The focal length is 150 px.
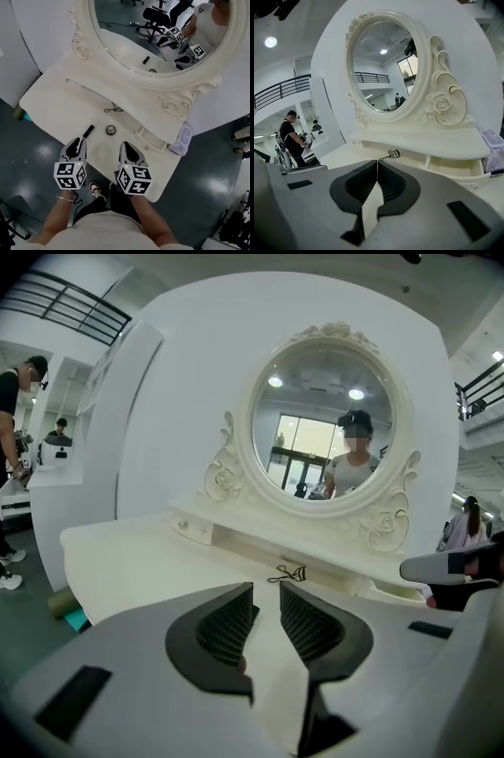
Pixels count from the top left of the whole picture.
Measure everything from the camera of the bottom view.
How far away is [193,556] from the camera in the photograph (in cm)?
34.2

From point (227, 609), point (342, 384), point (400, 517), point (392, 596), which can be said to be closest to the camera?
point (227, 609)

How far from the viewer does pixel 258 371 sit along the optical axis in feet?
1.33

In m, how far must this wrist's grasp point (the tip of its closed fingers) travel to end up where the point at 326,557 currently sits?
0.23

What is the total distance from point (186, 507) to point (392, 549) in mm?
599

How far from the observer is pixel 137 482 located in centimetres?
76.2

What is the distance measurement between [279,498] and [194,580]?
29.3 centimetres

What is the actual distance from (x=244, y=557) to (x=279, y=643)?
0.781ft

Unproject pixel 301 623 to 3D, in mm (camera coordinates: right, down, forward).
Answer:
(29, 73, 74)

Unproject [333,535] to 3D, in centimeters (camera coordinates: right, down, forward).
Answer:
(22.9, 8.5, 37.5)

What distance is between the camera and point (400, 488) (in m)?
0.29

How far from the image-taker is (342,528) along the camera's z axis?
0.36 m

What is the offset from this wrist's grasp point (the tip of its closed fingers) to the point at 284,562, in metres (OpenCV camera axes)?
(0.068, 0.107, 0.293)

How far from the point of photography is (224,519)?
396 millimetres

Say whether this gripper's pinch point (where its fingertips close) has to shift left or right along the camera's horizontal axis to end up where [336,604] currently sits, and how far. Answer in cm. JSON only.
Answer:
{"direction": "right", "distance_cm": 2.4}

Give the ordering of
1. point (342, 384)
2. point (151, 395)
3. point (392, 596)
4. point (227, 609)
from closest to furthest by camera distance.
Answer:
1. point (227, 609)
2. point (392, 596)
3. point (342, 384)
4. point (151, 395)

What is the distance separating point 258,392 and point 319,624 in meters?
0.59

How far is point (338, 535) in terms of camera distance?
370 mm

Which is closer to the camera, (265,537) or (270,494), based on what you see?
(265,537)

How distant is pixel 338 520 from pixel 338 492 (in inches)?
3.09

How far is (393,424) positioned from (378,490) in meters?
0.21

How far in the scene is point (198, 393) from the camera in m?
0.55

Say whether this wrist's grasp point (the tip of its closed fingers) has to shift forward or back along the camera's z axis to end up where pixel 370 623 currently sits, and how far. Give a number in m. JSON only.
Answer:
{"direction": "back", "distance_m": 0.064}

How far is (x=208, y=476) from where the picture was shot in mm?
500

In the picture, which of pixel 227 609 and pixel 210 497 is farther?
pixel 210 497

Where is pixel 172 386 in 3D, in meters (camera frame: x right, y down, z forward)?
(-0.428, -0.619, 0.621)

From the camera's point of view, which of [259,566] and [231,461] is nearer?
[259,566]
